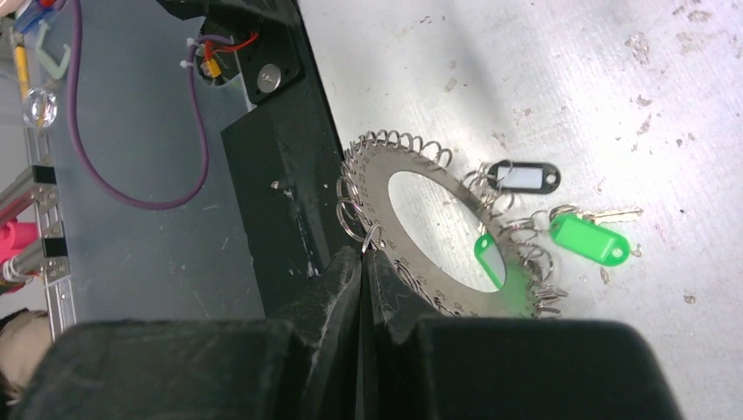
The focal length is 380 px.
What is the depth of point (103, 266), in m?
0.530
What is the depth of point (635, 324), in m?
0.236
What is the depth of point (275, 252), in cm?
37.7
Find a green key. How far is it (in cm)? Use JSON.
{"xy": [581, 236], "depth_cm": 24.6}
